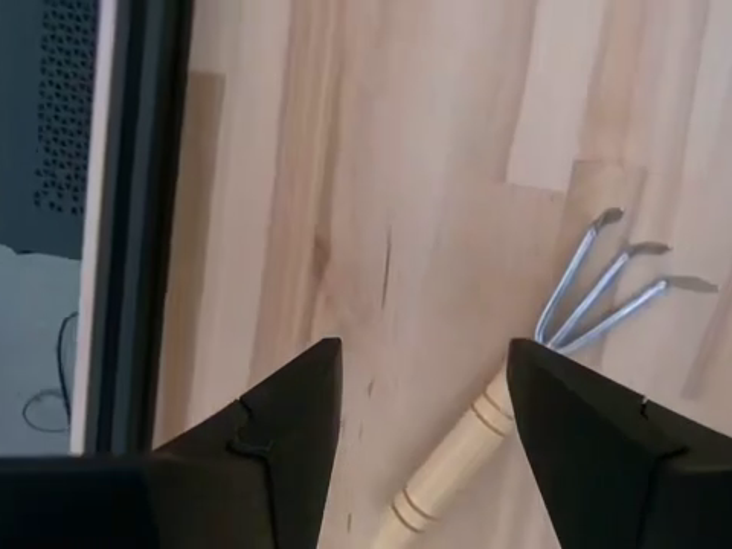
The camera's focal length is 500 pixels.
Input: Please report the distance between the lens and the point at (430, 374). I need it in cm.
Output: 19.6 cm.
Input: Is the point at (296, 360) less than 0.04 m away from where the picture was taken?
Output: No.
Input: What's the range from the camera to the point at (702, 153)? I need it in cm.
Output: It's roughly 16.9 cm from the lens.
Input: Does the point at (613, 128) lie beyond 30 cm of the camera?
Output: No.
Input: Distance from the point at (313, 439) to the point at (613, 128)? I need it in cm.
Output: 15.6 cm
